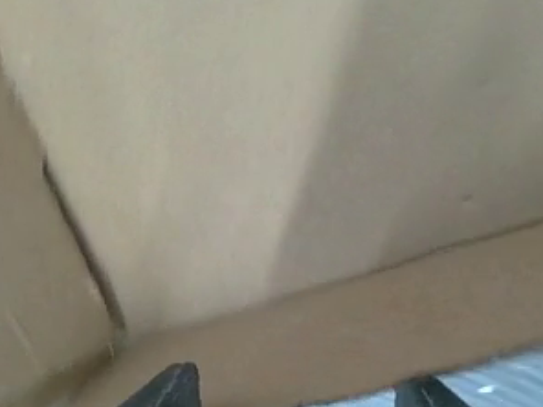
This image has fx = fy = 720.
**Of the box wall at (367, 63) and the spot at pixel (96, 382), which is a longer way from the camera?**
The spot at pixel (96, 382).

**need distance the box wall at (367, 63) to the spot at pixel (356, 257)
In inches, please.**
2.1 inches.

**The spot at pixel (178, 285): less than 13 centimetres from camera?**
No.

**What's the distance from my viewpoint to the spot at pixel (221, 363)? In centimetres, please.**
19.3 centimetres.

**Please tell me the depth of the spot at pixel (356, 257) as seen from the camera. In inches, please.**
8.0 inches.

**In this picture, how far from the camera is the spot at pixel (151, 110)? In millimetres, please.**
216 millimetres.

